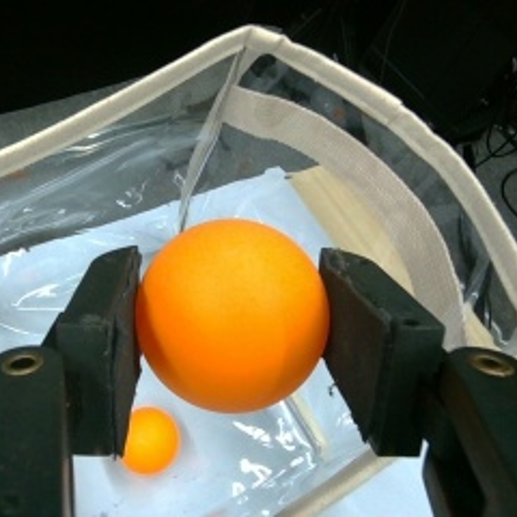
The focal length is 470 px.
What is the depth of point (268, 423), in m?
0.330
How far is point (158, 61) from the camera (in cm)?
132.3
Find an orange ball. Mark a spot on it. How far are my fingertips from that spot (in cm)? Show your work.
Where the fingertips would meet: at (228, 285), depth ≈ 11.2 cm
Orange ball: at (151, 444), depth ≈ 28.2 cm
Ahead = object depth - fingertip depth = 28.2 - 11.2 = 17.0 cm
Right of the fingertips ≈ -3.2 cm
Down from the fingertips ≈ 10.6 cm
Distance = sqrt(ahead^2 + right^2 + down^2) = sqrt(17.0^2 + (-3.2)^2 + 10.6^2) = 20.3 cm
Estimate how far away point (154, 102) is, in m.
0.214
